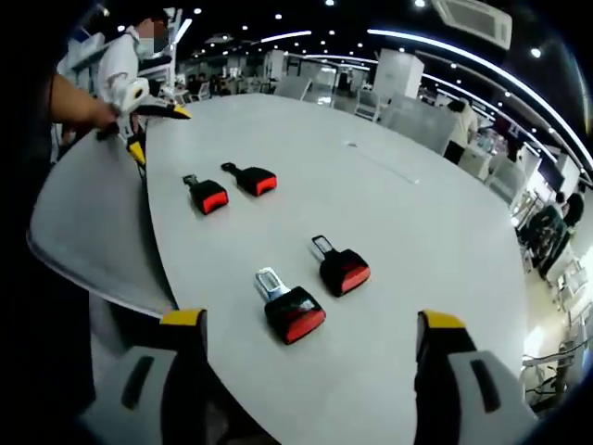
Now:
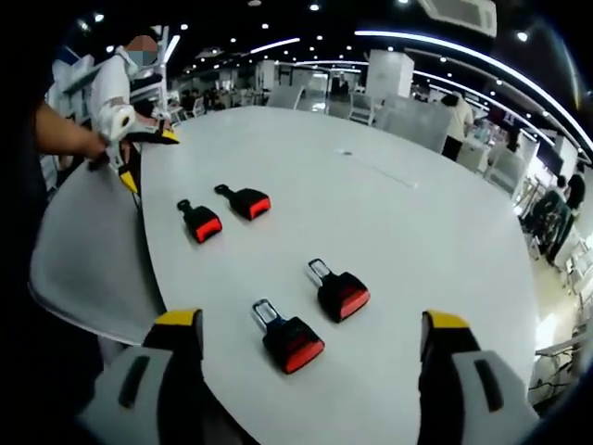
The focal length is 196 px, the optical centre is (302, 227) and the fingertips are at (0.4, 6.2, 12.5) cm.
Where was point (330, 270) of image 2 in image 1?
[332, 246]
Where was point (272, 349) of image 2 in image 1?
[273, 319]
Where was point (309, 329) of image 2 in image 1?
[311, 298]
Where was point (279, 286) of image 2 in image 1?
[282, 260]
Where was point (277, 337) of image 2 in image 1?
[279, 306]
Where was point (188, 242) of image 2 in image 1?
[193, 213]
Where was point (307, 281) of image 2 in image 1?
[309, 256]
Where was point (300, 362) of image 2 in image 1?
[301, 332]
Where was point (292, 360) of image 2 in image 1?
[293, 328]
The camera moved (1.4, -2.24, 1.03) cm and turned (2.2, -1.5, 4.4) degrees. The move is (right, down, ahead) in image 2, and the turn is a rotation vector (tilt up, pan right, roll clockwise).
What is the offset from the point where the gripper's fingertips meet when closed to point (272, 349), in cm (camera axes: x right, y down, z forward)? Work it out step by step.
In image 1: (273, 319)
Lens distortion: too large to triangulate
Depth ~ 16.4 cm
Right of the camera ~ -3.0 cm
Down from the camera ~ 12.0 cm
Offset = (right, down, depth) - fingertips = (-3.0, 12.0, 16.4) - (0.4, 6.2, 12.5) = (-3.4, 5.8, 3.9) cm
Is that point where the fingertips would close? no
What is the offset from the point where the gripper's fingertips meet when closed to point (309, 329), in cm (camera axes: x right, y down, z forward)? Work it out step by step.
In image 1: (311, 298)
Lens distortion: too large to triangulate
Depth ~ 17.7 cm
Right of the camera ~ 0.6 cm
Down from the camera ~ 10.2 cm
Offset = (right, down, depth) - fingertips = (0.6, 10.2, 17.7) - (0.4, 6.2, 12.5) = (0.2, 4.0, 5.2) cm
Is that point where the fingertips would close? no
